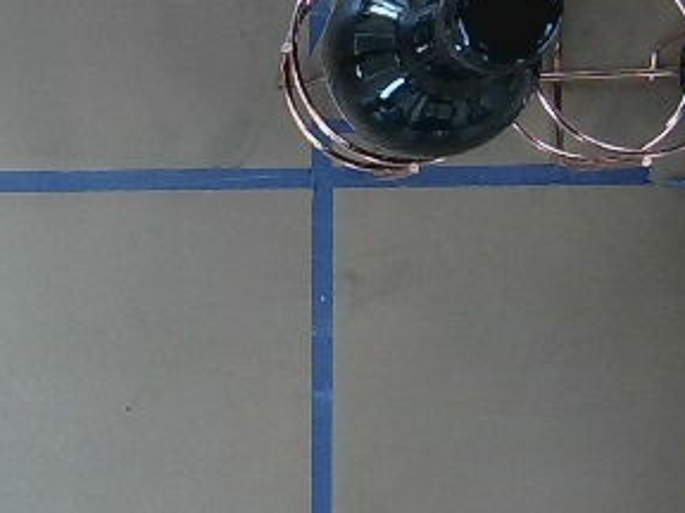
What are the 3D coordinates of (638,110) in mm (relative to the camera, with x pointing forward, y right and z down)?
(531, 138, -69)

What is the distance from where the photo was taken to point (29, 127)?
1.670ft

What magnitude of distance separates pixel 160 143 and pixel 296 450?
160 mm

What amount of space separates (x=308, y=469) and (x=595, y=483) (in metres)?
0.138

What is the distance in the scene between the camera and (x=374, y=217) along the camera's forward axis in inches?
20.64

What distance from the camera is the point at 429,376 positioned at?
530mm

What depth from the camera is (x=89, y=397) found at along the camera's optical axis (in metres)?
0.517

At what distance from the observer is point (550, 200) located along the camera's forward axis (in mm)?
531

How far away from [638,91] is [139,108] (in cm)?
23.4

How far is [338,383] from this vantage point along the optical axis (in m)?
0.527

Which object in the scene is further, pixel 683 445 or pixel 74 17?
pixel 683 445

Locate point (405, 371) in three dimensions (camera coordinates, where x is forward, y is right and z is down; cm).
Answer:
(52.9, 3.0, 5.5)

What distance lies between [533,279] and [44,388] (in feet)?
0.784

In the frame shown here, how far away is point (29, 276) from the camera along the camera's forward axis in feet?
1.680

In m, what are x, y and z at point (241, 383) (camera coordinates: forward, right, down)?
(0.523, -0.048, 0.061)

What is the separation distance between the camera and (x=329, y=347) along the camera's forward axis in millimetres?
526

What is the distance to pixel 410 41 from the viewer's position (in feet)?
1.096

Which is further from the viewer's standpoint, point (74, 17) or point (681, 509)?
point (681, 509)

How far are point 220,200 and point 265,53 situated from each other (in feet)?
0.238

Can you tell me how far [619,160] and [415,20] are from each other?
19.3 cm
